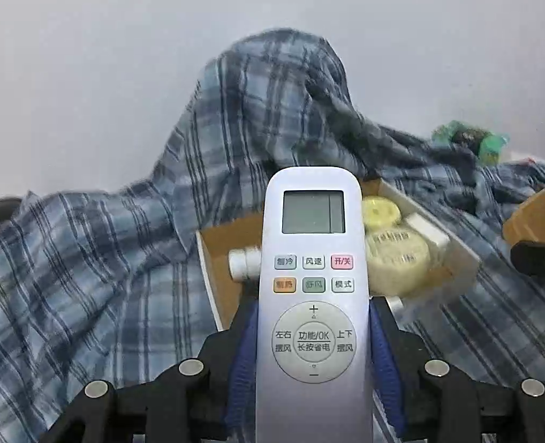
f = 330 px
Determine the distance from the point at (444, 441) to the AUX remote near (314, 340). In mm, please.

61

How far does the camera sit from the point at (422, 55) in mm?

504

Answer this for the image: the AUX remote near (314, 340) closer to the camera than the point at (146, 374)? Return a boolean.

true

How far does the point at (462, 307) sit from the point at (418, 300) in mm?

65

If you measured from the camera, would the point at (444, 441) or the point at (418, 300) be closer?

point at (444, 441)

